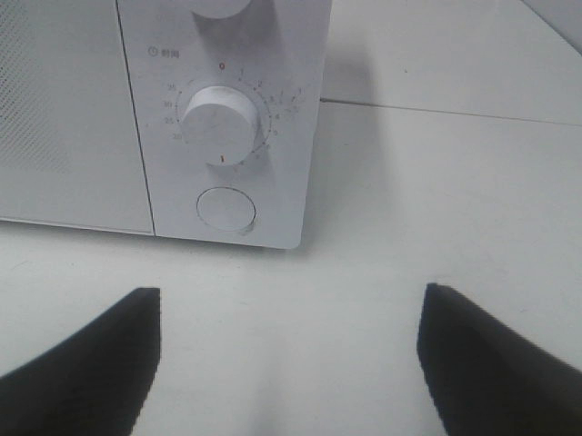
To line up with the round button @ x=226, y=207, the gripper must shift left.
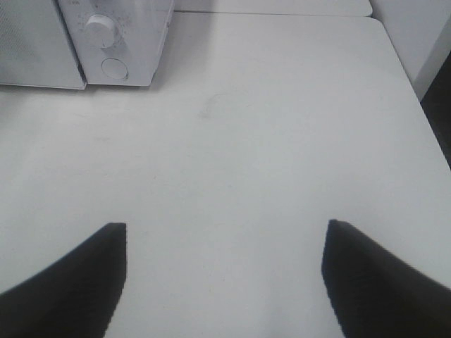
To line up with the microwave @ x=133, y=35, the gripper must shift left.
